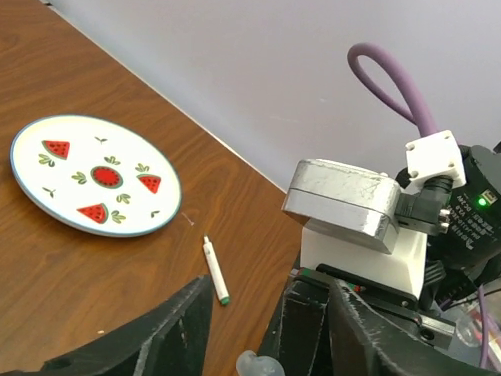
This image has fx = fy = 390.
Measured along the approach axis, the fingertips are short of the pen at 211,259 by 237 millimetres.
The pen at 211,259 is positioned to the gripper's left.
